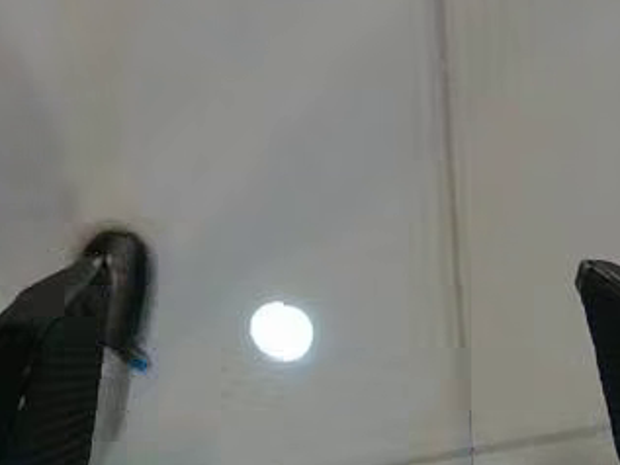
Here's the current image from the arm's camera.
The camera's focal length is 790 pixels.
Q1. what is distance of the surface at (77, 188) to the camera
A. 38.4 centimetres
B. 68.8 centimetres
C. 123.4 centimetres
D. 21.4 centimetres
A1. B

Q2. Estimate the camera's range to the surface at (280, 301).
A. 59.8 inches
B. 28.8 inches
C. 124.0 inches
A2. B

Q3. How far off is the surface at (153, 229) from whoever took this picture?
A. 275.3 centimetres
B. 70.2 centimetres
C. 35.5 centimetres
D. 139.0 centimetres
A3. B

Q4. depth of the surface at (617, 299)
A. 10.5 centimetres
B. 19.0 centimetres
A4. A

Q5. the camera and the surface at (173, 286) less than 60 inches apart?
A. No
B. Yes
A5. B

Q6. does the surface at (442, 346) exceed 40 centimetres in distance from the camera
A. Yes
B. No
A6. A

